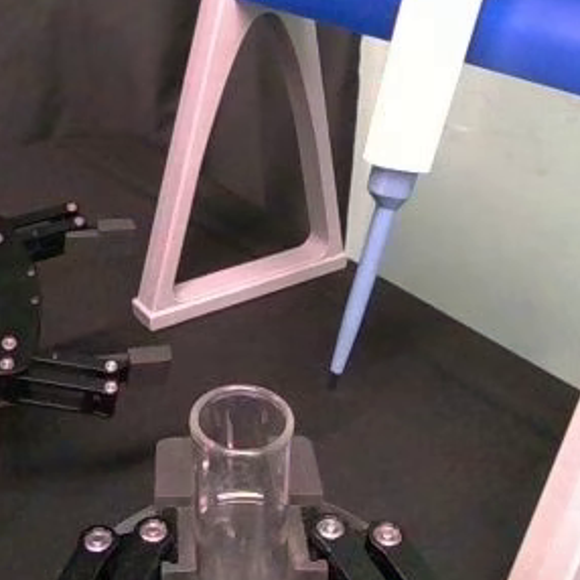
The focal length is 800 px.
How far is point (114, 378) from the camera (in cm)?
33.4
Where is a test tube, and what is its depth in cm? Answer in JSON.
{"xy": [240, 424], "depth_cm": 14.9}
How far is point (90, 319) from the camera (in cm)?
52.1
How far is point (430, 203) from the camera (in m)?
0.90
